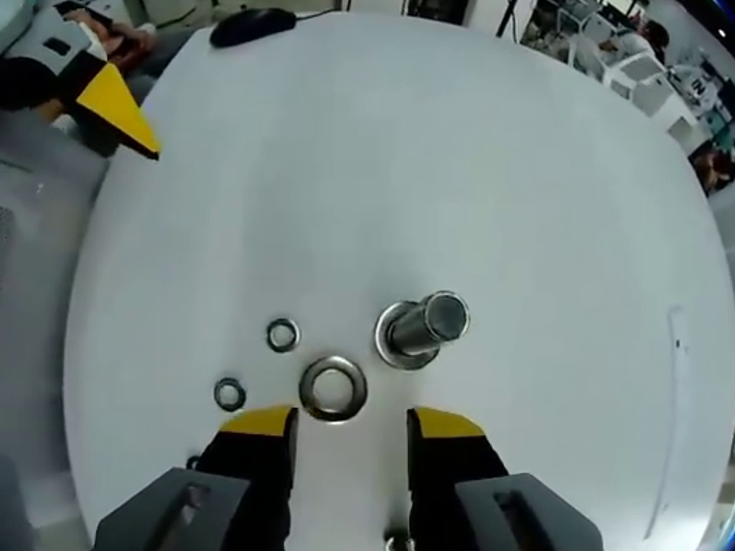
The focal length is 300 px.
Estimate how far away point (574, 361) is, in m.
0.15
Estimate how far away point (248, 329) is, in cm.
15.5
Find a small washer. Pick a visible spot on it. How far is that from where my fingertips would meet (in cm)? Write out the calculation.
Where the fingertips would meet: at (349, 415), depth: about 12.5 cm
Small washer: at (334, 363), depth: about 15.0 cm
Forward = object depth - fingertip depth = 15.0 - 12.5 = 2.5 cm
Right of the fingertips: about -0.7 cm
Down from the fingertips: about -1.8 cm
Total distance = sqrt(forward^2 + right^2 + down^2) = sqrt(2.5^2 + (-0.7)^2 + (-1.8)^2) = 3.2 cm
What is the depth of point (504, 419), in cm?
14.1
